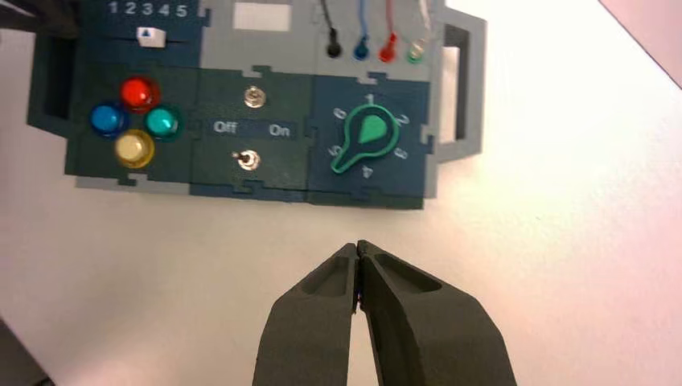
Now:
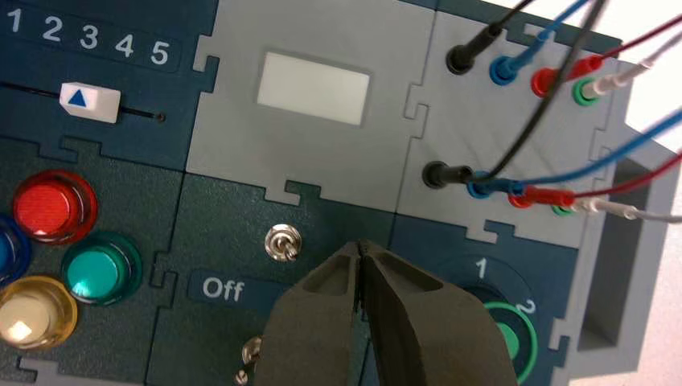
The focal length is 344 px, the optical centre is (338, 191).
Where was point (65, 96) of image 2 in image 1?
[140, 32]
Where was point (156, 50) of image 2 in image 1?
[179, 10]
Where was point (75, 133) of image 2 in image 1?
[145, 56]
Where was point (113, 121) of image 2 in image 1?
[163, 46]
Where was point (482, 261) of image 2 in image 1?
[370, 96]
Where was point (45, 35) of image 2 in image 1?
[127, 12]
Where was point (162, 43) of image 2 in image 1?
[182, 5]
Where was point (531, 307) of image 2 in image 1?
[405, 120]
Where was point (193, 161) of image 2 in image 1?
[203, 62]
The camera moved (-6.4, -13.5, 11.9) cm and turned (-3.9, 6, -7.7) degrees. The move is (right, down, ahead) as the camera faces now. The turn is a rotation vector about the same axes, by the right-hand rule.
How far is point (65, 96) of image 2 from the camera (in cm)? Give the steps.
Same point in image 1: (140, 32)
Lens distortion: small
With the camera's turn undone = (140, 32) rotated by (3.9, -6, 7.7) degrees = (108, -40)
Shift in y = -40 − 96 = -136 px
Pixels from centre = -40 − 191 = -231 px
Depth = (focal length × move down − pixels from centre × move ahead) ÷ shift = (344 × (-13.5) − (-231) × 11.9) ÷ (-136) = (-4644 − (-2748.9)) ÷ (-136) = -1895.1 ÷ (-136) = 13.9 cm
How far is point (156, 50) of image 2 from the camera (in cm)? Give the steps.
Same point in image 1: (179, 10)
Lens distortion: small
With the camera's turn undone = (179, 10) rotated by (3.9, -6, 7.7) degrees = (155, -57)
Shift in y = -57 − 50 = -107 px
Pixels from centre = -57 − 191 = -248 px
Depth = (focal length × move down − pixels from centre × move ahead) ÷ shift = (344 × (-13.5) − (-248) × 11.9) ÷ (-107) = (-4644 − (-2951.2)) ÷ (-107) = -1692.8 ÷ (-107) = 15.8 cm
